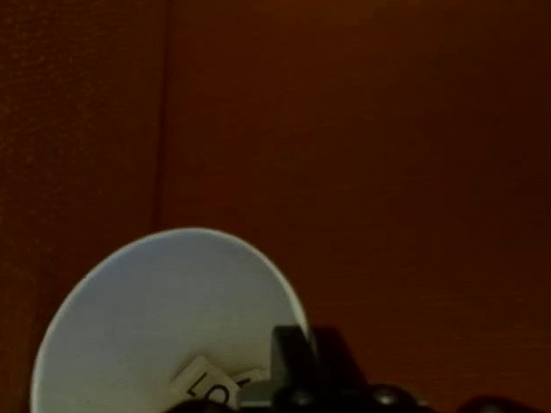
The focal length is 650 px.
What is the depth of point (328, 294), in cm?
28.7
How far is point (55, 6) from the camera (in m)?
0.214
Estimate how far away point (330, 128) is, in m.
0.307
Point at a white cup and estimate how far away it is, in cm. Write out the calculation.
Position in the image: (186, 297)
Endpoints: (31, 394), (274, 266)
Size in the image = sqrt((274 - 31)^2 + (394 - 266)^2) = 275 px
True size: about 7.5 cm
Distance from the camera = focal length * true size / size in the image = 650 * 7.5 / 275 = 17.7 cm
